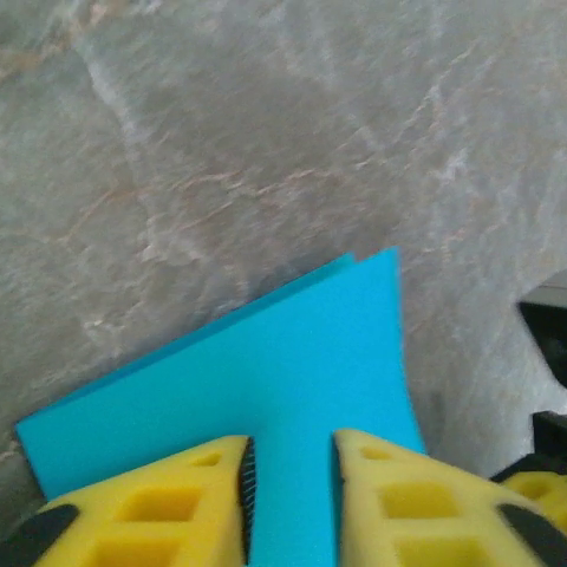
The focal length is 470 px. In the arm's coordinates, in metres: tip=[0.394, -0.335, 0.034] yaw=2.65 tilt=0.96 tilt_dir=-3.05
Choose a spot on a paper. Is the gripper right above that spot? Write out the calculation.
Paper: pixel (269, 367)
Going straight down, the gripper lands at: (252, 444)
Gap right in the image ~ 0.005 m
Gap up in the image ~ 0.015 m
Image right, in the arm's axes = (cos(yaw), sin(yaw)) = (cos(2.65), sin(2.65)) = (-0.882, 0.472)
Image up, in the arm's axes = (-sin(yaw), cos(yaw)) = (-0.472, -0.882)
Move = gap right * image right + gap up * image up = 0.005 * (-0.882, 0.472) + 0.015 * (-0.472, -0.882) = (-0.011, -0.011) m
New position = tip + move = (0.394, -0.335) + (-0.011, -0.011) = (0.383, -0.346) m
Length of the move = sqrt((-0.011)**2 + (-0.011)**2) = 0.016 m
Lined up (within 0.02 m)? 0.016 < 0.02, so yes
